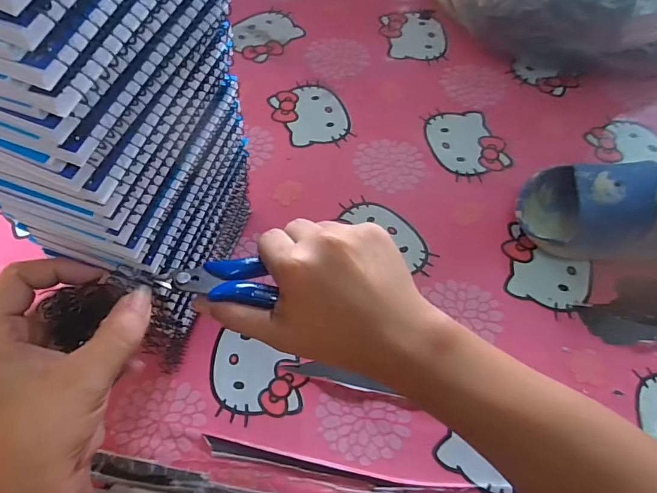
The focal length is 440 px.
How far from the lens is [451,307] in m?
0.37

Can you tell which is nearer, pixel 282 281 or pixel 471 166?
pixel 282 281

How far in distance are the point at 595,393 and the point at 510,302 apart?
90 mm

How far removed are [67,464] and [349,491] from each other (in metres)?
0.18

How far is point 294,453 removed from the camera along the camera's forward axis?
30.4 centimetres

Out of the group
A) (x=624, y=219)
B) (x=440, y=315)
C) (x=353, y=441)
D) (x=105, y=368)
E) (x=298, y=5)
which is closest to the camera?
(x=105, y=368)

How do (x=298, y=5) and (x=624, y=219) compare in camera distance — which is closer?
(x=624, y=219)

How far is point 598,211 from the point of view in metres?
0.37

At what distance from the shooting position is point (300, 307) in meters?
0.23

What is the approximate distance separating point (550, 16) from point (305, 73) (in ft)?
0.78

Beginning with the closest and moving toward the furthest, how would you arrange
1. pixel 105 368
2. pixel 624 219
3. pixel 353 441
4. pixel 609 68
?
pixel 105 368, pixel 353 441, pixel 624 219, pixel 609 68

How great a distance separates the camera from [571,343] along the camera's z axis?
354 millimetres

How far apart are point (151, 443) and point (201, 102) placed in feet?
0.77

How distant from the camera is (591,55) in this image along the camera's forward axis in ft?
1.54

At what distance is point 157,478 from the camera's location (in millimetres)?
290

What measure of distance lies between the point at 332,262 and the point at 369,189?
0.20 m

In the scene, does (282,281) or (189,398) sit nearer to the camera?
(282,281)

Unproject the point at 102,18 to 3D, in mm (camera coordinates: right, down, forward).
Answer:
(-77, -77, 148)

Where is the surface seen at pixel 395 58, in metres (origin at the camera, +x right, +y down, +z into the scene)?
(0.072, -0.206, 0.500)

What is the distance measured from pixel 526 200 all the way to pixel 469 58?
201 mm

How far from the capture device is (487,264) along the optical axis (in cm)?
38.6

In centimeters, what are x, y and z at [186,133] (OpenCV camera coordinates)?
(-7.8, -6.1, 23.7)

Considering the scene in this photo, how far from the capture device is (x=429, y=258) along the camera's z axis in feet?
1.26
